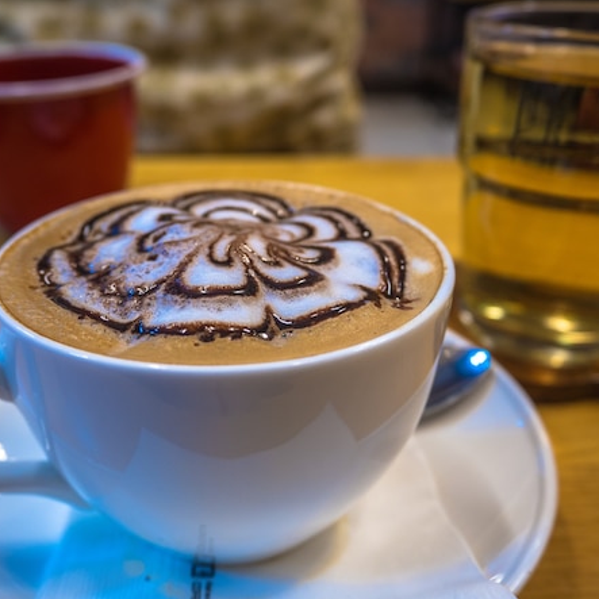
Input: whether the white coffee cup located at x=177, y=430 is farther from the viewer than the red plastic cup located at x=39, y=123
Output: No.
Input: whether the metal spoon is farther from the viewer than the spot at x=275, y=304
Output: Yes.
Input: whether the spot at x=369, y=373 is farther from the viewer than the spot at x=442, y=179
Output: No.
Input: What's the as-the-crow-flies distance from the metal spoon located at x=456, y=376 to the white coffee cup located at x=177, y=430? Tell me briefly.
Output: Looks like 3.6 inches.
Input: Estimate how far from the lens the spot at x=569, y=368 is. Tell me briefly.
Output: Maybe 13.0 inches.
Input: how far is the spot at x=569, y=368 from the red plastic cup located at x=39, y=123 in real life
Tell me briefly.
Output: Around 8.2 inches.
